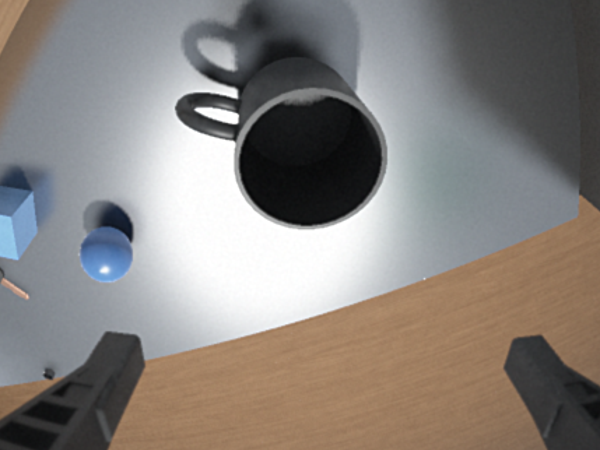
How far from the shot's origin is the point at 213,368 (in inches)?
54.41

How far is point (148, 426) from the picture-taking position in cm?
157.8

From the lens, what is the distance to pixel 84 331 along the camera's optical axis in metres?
0.38

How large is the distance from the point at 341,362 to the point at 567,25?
1.32 metres

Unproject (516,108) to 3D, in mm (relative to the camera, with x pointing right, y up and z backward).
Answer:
(170, 88, -296)

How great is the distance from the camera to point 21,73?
24.3 cm

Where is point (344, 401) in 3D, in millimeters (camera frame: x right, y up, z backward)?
(174, -689, -1564)

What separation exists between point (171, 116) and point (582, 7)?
1.148ft

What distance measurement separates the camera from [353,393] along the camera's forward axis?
5.044 feet

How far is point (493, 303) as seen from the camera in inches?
53.41

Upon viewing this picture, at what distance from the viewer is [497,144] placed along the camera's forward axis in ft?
1.02

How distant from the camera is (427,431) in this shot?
1.80m

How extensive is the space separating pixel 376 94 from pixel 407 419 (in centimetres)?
176.4

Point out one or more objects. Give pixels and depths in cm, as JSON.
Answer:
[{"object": "mug", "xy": [297, 143], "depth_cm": 29.1}, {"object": "block", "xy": [3, 221], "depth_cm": 26.1}, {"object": "ball", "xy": [106, 255], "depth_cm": 28.7}]
